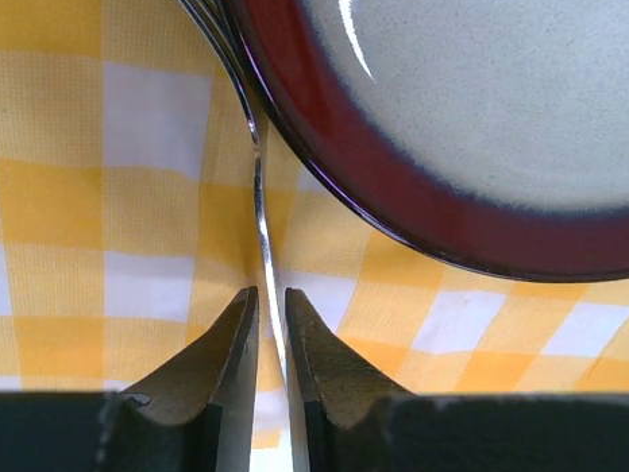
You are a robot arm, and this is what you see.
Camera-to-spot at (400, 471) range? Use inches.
1.3

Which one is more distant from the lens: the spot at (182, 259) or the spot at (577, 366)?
spot at (577, 366)

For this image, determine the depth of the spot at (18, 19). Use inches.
4.1

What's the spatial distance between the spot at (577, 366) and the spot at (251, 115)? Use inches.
6.0

